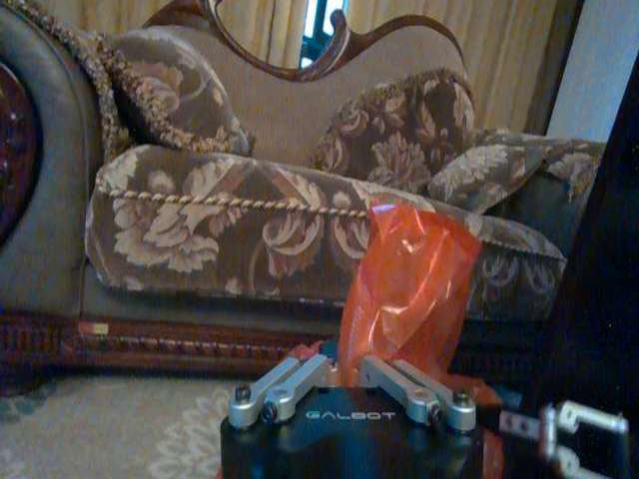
<question>Say the depth of the spot at (122, 116). (in m) Tell me briefly.</question>
<answer>The camera is 0.72 meters from the spot at (122, 116).</answer>
<question>I'd like to know which is nearer the camera: the spot at (262, 259) or the spot at (448, 188). Tell me briefly.</question>
<answer>That's the spot at (262, 259).</answer>
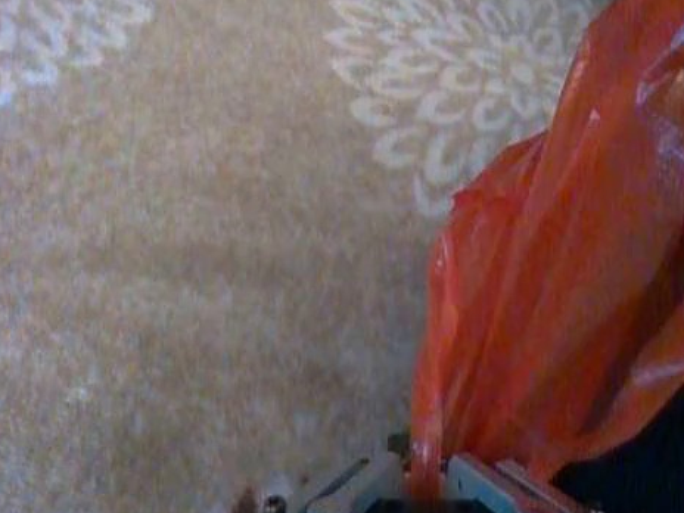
<question>Say the depth of the spot at (148, 243). (in m) Tell me briefly.</question>
<answer>The camera is 0.36 meters from the spot at (148, 243).</answer>
<question>I'd like to know which is nearer the camera: the spot at (126, 466) or the spot at (8, 115). Tell me briefly.</question>
<answer>That's the spot at (126, 466).</answer>
